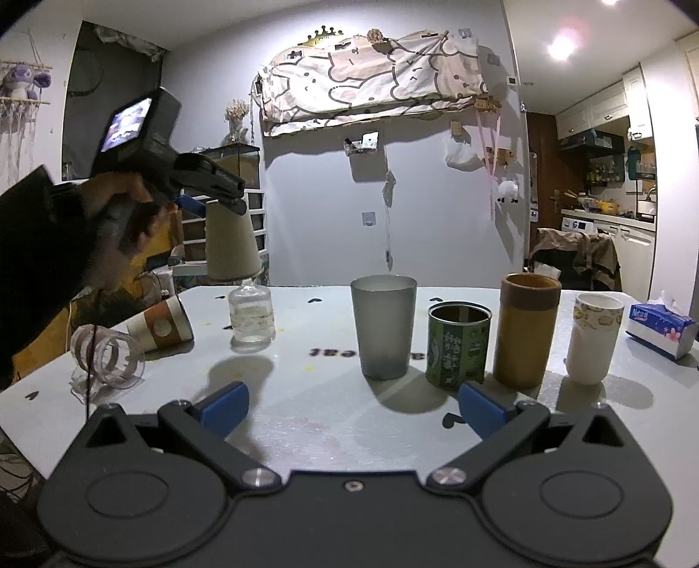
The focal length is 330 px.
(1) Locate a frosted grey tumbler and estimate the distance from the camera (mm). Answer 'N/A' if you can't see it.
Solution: (384,325), 349 millimeters
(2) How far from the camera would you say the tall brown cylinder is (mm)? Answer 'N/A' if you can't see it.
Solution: 307
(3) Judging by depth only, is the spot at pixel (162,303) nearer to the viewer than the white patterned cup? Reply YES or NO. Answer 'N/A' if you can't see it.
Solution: NO
